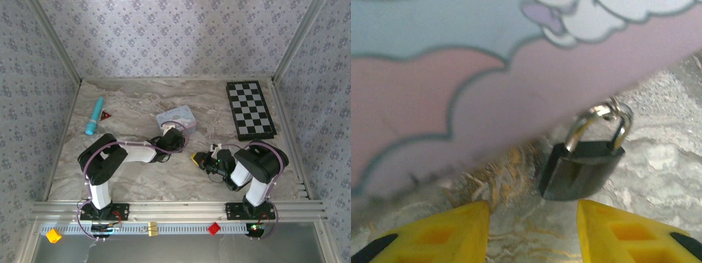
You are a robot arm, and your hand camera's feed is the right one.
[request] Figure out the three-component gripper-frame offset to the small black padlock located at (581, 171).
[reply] right: 2.0 cm, up: 1.9 cm, forward: 0.3 cm
